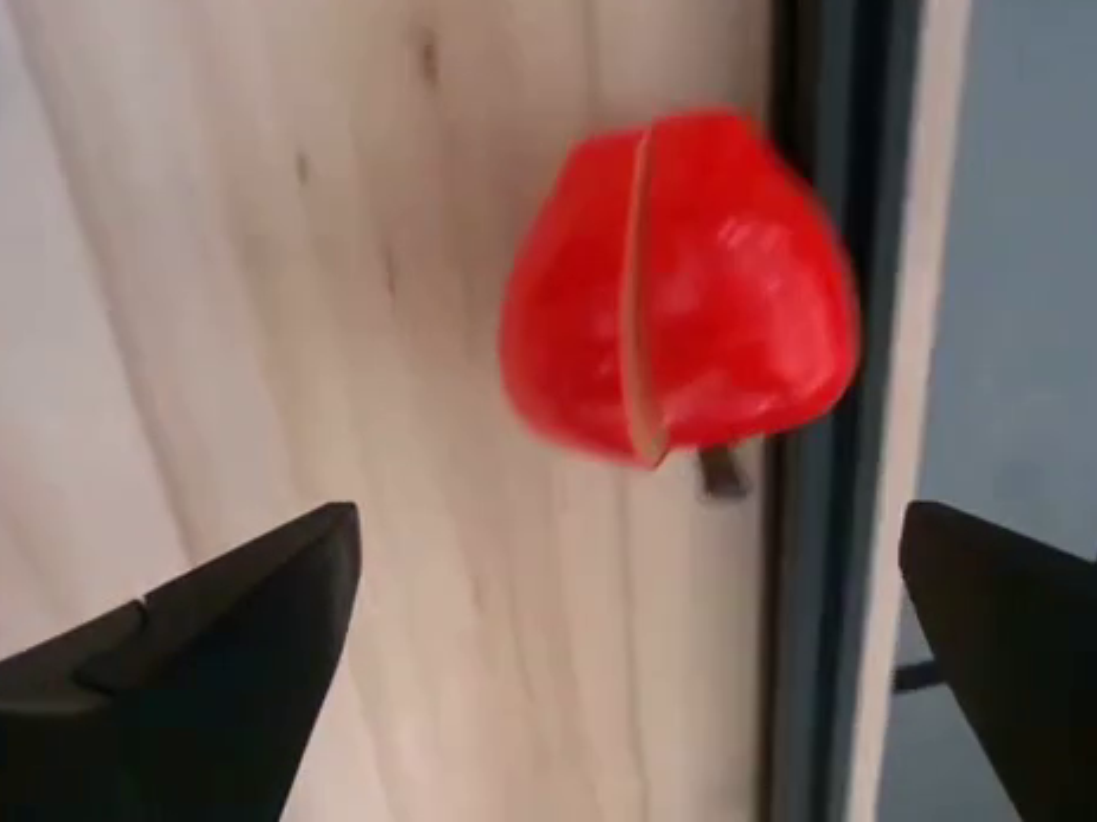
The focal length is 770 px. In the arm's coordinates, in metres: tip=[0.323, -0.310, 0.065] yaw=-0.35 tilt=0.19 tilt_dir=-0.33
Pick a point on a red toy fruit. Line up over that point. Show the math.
Red toy fruit: at (676, 290)
Where the gripper would land: (620, 481)
Error right in the image ≈ 0.008 m
Error up in the image ≈ 0.031 m
Image right, in the arm's axes = (cos(yaw), sin(yaw)) = (cos(-0.35), sin(-0.35)) = (0.939, -0.343)
Image up, in the arm's axes = (-sin(yaw), cos(yaw)) = (0.343, 0.939)
Move = error right × image right + error up × image up = 0.008 × (0.939, -0.343) + 0.031 × (0.343, 0.939) = (0.018, 0.026) m
New position = tip + move = (0.323, -0.310) + (0.018, 0.026) = (0.341, -0.284) m
Distance to move = √(0.018² + 0.026²) = 0.032 m
Already lined up (within 0.02 m)? 0.032 ≥ 0.02, so no
